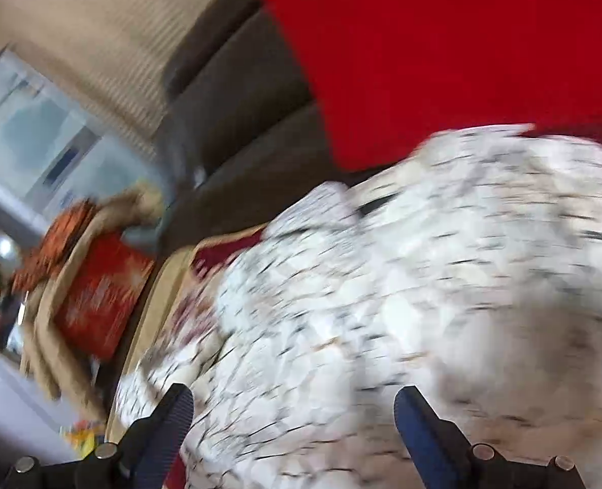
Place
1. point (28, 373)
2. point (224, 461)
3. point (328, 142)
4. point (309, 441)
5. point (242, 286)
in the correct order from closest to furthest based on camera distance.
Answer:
point (309, 441) → point (224, 461) → point (242, 286) → point (328, 142) → point (28, 373)

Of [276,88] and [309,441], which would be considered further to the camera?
[276,88]

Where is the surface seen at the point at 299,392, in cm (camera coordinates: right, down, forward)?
(0.0, 10.4, 20.3)

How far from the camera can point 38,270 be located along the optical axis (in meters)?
0.56

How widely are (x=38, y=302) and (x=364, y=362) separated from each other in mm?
778

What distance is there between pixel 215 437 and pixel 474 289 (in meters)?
0.24

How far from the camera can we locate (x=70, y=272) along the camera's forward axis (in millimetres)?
541

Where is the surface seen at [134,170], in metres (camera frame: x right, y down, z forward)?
(-0.639, -0.315, 1.083)

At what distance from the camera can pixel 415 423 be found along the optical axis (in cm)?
8.2

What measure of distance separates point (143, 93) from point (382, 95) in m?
0.94

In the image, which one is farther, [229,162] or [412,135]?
[229,162]

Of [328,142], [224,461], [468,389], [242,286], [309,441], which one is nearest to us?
[468,389]

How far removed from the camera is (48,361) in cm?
50.8

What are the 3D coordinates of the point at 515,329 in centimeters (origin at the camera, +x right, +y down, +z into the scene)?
(12.3, 4.2, 14.2)

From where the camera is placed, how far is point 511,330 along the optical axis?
0.472 feet

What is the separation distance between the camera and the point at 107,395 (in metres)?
0.56

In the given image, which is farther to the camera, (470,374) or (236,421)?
(236,421)

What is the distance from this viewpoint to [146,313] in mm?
652

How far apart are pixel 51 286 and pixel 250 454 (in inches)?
23.90

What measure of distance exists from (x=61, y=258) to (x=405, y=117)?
702mm

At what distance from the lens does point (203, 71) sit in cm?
59.2

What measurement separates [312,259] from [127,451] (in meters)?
0.22

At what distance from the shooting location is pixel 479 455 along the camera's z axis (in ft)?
0.19
